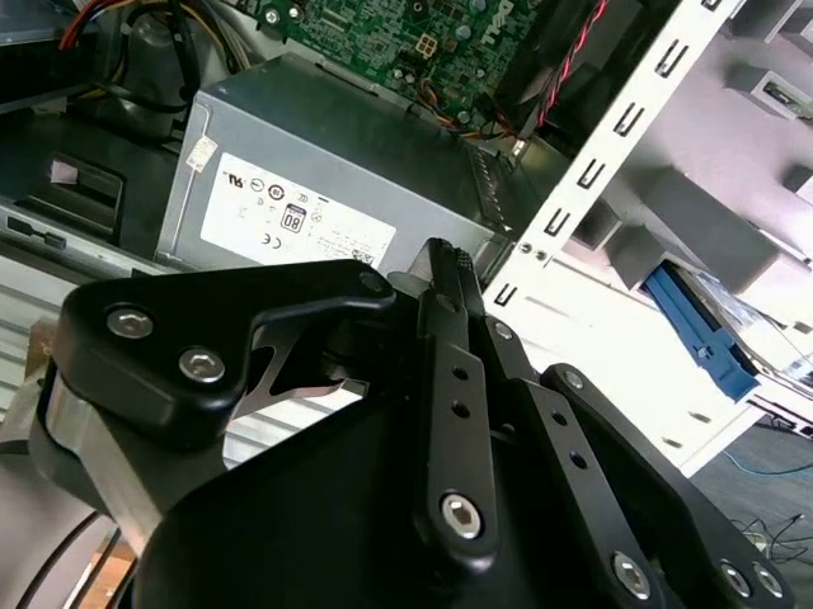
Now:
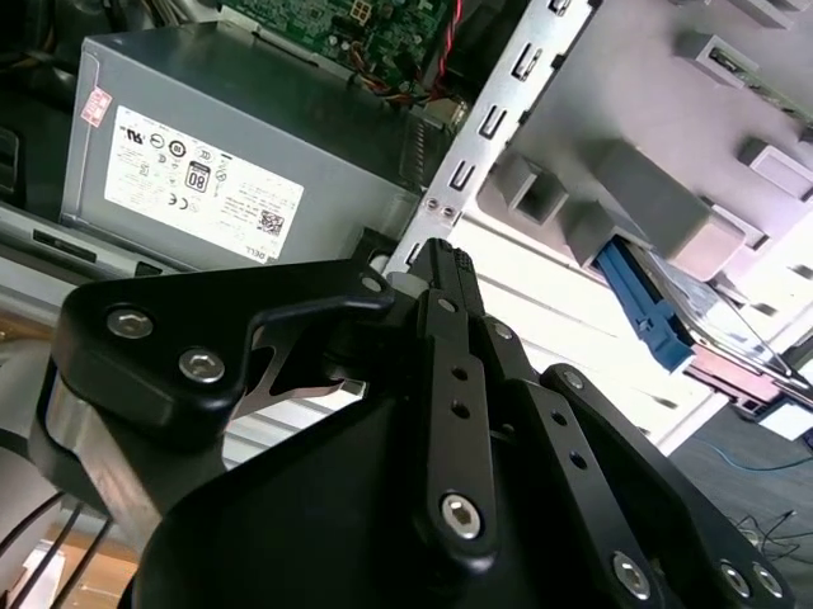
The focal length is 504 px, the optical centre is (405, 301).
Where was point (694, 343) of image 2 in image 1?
[757, 372]
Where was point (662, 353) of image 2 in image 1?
[726, 382]
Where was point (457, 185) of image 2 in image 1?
[552, 231]
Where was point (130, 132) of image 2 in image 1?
[231, 177]
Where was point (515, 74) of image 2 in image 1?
[616, 130]
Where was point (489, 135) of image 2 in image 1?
[586, 185]
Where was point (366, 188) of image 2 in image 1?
[456, 230]
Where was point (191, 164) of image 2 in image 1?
[288, 206]
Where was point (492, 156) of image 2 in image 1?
[587, 205]
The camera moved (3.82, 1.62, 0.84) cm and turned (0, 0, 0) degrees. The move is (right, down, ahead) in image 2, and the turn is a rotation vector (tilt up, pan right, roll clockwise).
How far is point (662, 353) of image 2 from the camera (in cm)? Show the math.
Match in image 1: (726, 382)
Lens distortion: small
Corrected for the turn = (726, 382) rotated by (0, 0, 0) degrees = (726, 382)
Shift in x = 726 - 662 = 64 px
Pixels from centre = 726 - 405 = 321 px
Depth = (focal length * move right - pixels from centre * move ahead) / shift = (504 * 3.82 - 321 * 0.84) / 64 = (1925.28 - 269.64) / 64 = 1655.64 / 64 = 25.9 cm
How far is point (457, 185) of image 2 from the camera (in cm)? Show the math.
Match in image 1: (552, 231)
Lens distortion: small
Corrected for the turn = (552, 231) rotated by (0, 0, 0) degrees = (552, 231)
Shift in x = 552 - 457 = 95 px
Pixels from centre = 552 - 405 = 147 px
Depth = (focal length * move right - pixels from centre * move ahead) / shift = (504 * 3.82 - 147 * 0.84) / 95 = (1925.28 - 123.48) / 95 = 1801.8 / 95 = 19.0 cm
